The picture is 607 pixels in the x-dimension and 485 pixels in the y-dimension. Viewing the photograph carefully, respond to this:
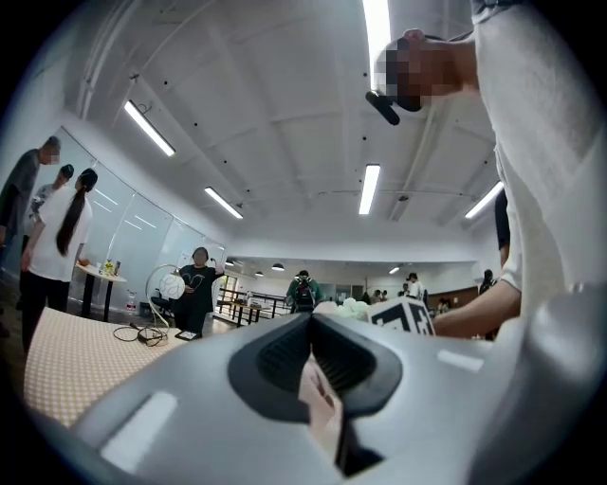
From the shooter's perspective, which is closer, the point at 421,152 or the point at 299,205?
the point at 421,152

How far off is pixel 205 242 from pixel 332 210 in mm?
3882

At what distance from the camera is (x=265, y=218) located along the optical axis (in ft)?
15.228

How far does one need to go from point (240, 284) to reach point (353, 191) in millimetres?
4983

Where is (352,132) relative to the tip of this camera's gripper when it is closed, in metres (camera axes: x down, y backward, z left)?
(-1.917, -1.898, -0.785)

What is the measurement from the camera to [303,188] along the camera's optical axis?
362.5cm

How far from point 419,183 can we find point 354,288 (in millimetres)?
3479

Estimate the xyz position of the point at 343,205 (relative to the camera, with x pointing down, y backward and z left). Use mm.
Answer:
(-1049, -3923, -1091)

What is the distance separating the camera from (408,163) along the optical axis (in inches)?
90.78

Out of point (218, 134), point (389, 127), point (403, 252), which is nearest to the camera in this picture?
point (389, 127)

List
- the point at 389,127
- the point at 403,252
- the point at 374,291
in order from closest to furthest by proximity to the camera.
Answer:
1. the point at 389,127
2. the point at 403,252
3. the point at 374,291

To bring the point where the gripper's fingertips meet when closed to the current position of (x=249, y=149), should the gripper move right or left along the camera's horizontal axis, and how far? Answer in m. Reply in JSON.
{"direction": "left", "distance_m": 1.164}

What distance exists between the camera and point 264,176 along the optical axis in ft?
10.863

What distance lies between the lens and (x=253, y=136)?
2308 millimetres

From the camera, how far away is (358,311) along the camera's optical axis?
40.9cm

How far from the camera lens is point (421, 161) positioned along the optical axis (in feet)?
6.678

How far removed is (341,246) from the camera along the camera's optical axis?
12.500 feet

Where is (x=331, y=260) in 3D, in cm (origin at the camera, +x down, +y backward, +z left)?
(48.7, -375.0, -69.4)

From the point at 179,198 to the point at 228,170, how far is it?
1438 mm

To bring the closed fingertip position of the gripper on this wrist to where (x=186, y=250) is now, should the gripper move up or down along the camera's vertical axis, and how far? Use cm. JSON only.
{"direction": "down", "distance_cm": 17.0}

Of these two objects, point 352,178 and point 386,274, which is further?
point 386,274

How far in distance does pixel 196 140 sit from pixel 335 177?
314.5 centimetres

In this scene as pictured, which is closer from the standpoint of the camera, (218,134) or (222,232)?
(218,134)

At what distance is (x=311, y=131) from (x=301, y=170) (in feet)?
3.157

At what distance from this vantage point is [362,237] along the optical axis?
3775mm

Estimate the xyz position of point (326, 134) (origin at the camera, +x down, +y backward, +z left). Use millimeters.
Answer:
(-1940, -2196, -382)

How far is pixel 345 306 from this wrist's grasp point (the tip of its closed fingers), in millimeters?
390
